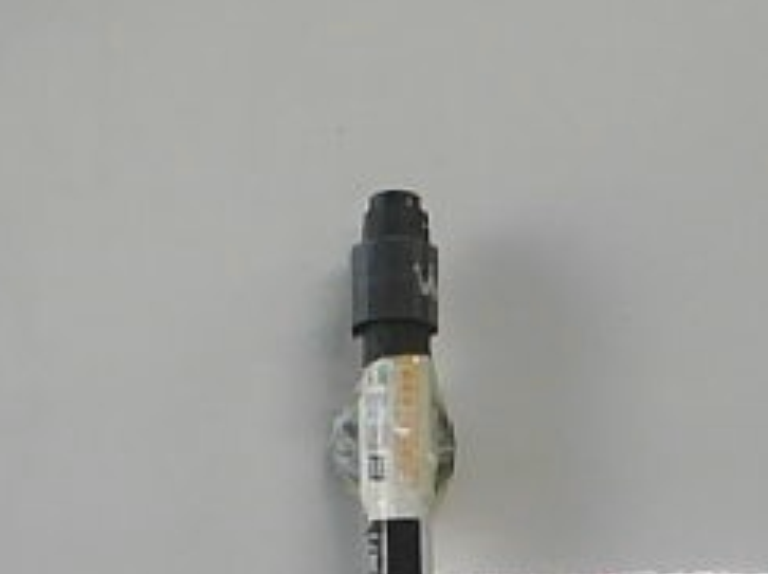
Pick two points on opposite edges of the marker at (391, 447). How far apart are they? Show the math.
Actual span ≈ 2.9 cm
Opposite edges: (334, 447), (452, 447)
Span in the image = 452 - 334 = 118 px
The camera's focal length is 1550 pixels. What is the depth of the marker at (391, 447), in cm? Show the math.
Depth = focal length × actual span / span in the image = 1550 × 2.9 / 118 = 38.1 cm
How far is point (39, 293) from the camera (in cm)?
38.7
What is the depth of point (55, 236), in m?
0.389
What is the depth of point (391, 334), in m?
0.358
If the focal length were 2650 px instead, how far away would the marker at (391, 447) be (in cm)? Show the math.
Depth = focal length × actual span / span in the image = 2650 × 2.9 / 118 = 65.1 cm
